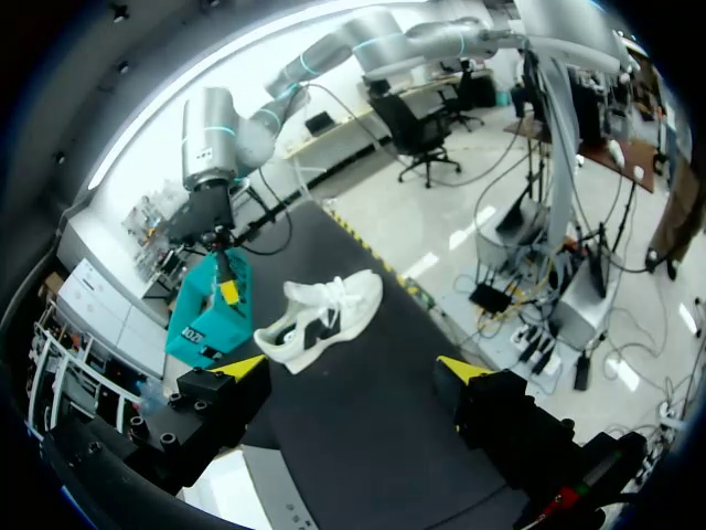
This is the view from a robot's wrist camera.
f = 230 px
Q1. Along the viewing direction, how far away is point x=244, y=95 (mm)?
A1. 2175mm from the camera.

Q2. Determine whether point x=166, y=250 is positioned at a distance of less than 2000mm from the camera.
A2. nope

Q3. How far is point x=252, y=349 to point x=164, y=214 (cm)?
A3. approx 287.8cm

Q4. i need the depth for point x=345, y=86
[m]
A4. 2.570m from the camera.

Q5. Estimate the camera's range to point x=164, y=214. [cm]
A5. 222.6cm.

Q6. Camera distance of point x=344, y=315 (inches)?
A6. 17.5in from the camera.

